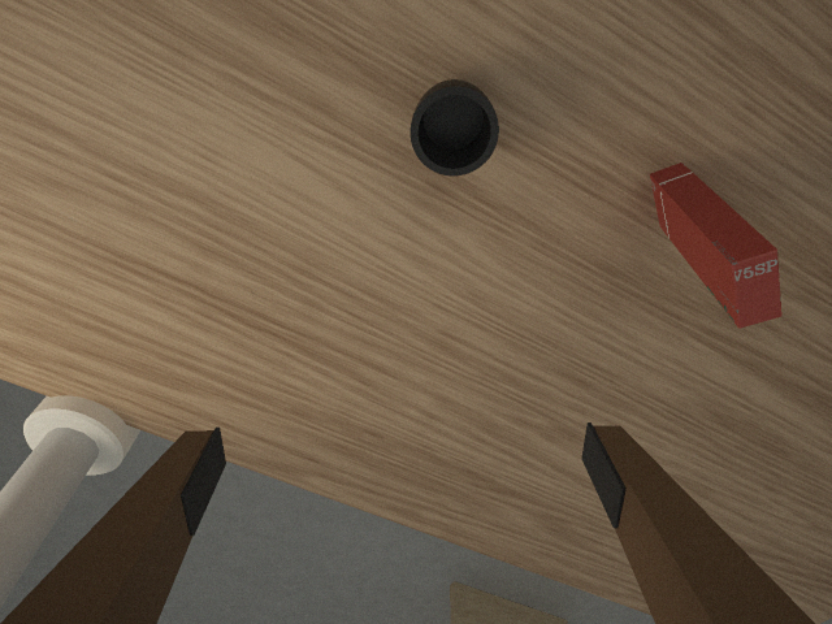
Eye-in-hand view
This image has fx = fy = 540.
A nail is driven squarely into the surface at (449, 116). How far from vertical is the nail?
0 degrees

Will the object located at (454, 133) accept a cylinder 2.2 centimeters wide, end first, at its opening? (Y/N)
Y

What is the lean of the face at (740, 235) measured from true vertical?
0 degrees

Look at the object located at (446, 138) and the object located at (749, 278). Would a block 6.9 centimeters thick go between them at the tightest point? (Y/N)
Y

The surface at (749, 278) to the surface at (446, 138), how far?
19.0 centimeters

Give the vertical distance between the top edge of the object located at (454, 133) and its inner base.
3.0 centimeters

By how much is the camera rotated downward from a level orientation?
55 degrees

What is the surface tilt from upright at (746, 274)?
90 degrees

